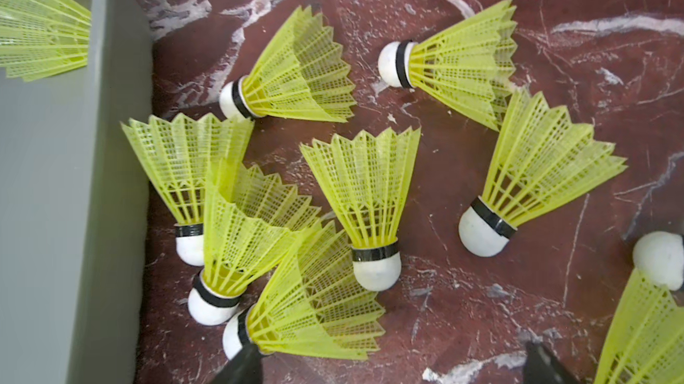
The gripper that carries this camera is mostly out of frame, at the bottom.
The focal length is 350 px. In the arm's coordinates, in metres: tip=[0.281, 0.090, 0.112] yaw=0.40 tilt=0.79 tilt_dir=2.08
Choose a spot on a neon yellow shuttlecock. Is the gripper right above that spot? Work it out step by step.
Neon yellow shuttlecock: at (363, 170)
Spot straight below the gripper: (411, 324)
Offset right in the picture ≈ -0.020 m
Offset up in the picture ≈ 0.068 m
Picture right, in the arm's axes = (cos(yaw), sin(yaw)) = (cos(0.40), sin(0.40)) = (0.921, 0.389)
Picture up, in the arm's axes = (-sin(yaw), cos(yaw)) = (-0.389, 0.921)
Move = offset right × picture right + offset up × picture up = -0.020 × (0.921, 0.389) + 0.068 × (-0.389, 0.921) = (-0.045, 0.055) m
Goal = tip + move = (0.281, 0.090) + (-0.045, 0.055) = (0.236, 0.145) m
Length of the move = √((-0.045)² + 0.055²) = 0.071 m
Lined up (within 0.02 m)? 0.071 ≥ 0.02, so no
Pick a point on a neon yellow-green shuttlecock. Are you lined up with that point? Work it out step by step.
Neon yellow-green shuttlecock: at (33, 25)
Spot straight below the gripper: (411, 324)
Offset right in the picture ≈ -0.228 m
Offset up in the picture ≈ 0.158 m
Picture right, in the arm's axes = (cos(yaw), sin(yaw)) = (cos(0.40), sin(0.40)) = (0.921, 0.389)
Picture up, in the arm's axes = (-sin(yaw), cos(yaw)) = (-0.389, 0.921)
Move = offset right × picture right + offset up × picture up = -0.228 × (0.921, 0.389) + 0.158 × (-0.389, 0.921) = (-0.271, 0.057) m
Goal = tip + move = (0.281, 0.090) + (-0.271, 0.057) = (0.010, 0.147) m
Length of the move = √((-0.271)² + 0.057²) = 0.277 m
Lined up (within 0.02 m)? 0.277 ≥ 0.02, so no
